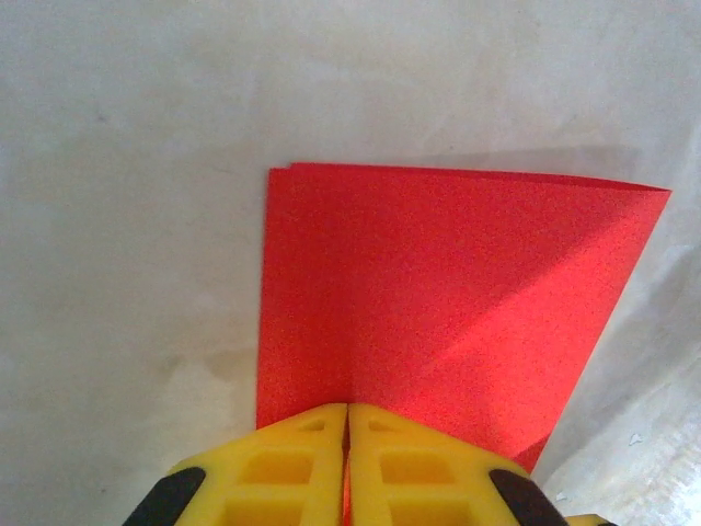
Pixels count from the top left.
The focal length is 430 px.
Would you say the spot at pixel (512, 219) is behind the spot at pixel (198, 342), depth-wise, from the camera's view? yes
Which is at less depth: the spot at pixel (475, 402) or the spot at pixel (415, 155)? the spot at pixel (415, 155)
Next, the distance between the spot at pixel (87, 389) and the spot at pixel (475, 402). 93 millimeters
